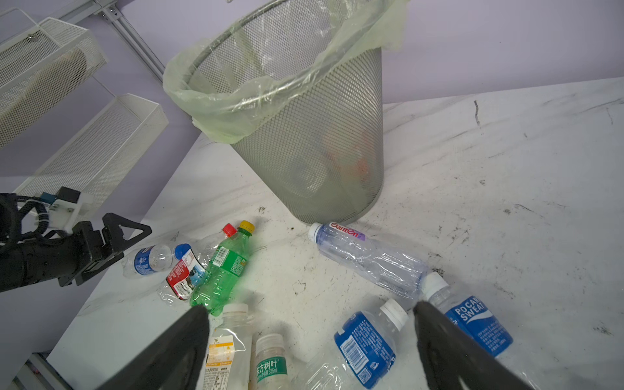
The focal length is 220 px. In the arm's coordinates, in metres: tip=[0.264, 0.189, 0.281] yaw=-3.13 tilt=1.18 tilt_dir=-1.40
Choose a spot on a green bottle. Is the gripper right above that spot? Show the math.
Green bottle: at (226, 266)
Spot straight below the gripper: (375, 353)
Gap right in the image ≈ -0.233 m
Gap up in the image ≈ 0.124 m
Image right, in the arm's axes = (cos(yaw), sin(yaw)) = (cos(-3.13), sin(-3.13)) = (-1.000, -0.012)
Image up, in the arm's axes = (-sin(yaw), cos(yaw)) = (0.012, -1.000)
Move = gap right × image right + gap up × image up = -0.233 × (-1.000, -0.012) + 0.124 × (0.012, -1.000) = (0.234, -0.121) m
Goal = tip + move = (0.264, 0.189) + (0.234, -0.121) = (0.498, 0.068) m
Length of the move = √(0.234² + (-0.121)²) = 0.263 m
Lined up (within 0.02 m)? 0.263 ≥ 0.02, so no
